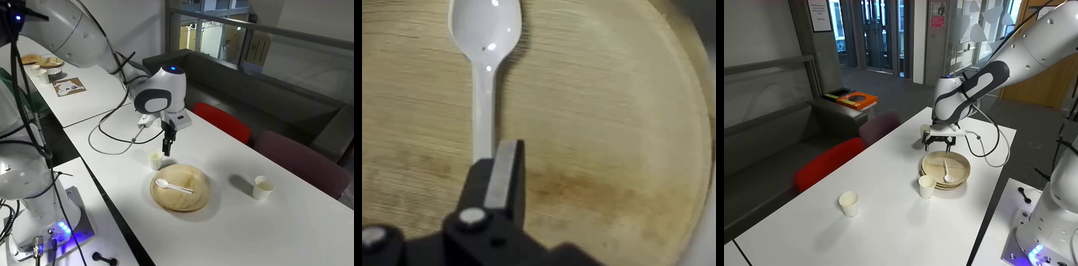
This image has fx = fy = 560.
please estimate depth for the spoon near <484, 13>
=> 28.9 centimetres.
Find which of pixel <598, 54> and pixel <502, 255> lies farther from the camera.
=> Pixel <598, 54>.
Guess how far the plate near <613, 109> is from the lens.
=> 32.7 centimetres.
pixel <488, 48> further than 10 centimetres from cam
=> Yes.
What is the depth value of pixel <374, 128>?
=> 32.3 centimetres.
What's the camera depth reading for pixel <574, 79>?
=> 32.1 centimetres.
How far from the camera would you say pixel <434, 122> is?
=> 32.6 centimetres.
